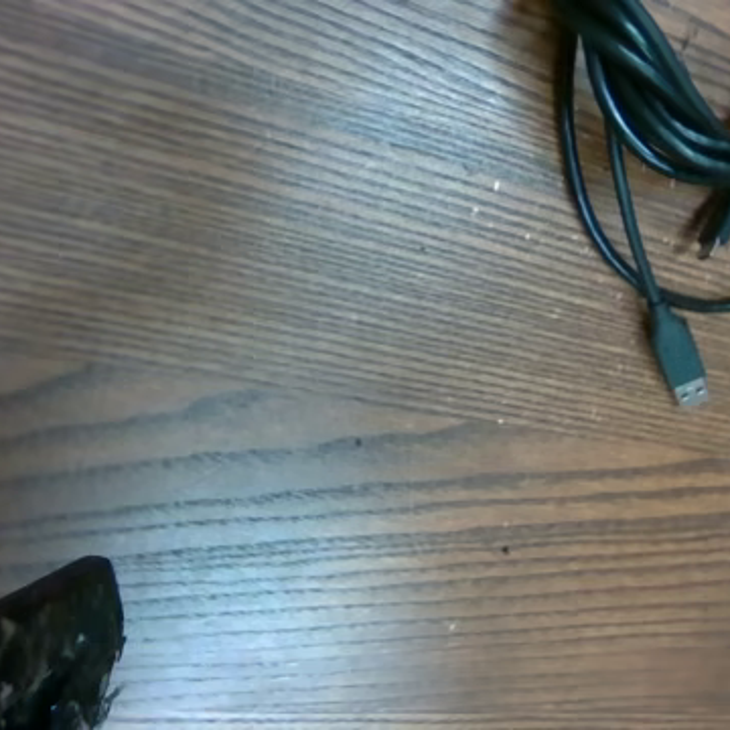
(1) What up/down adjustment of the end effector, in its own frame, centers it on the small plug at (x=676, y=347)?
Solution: down: 25 mm
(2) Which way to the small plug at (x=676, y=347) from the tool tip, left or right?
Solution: right
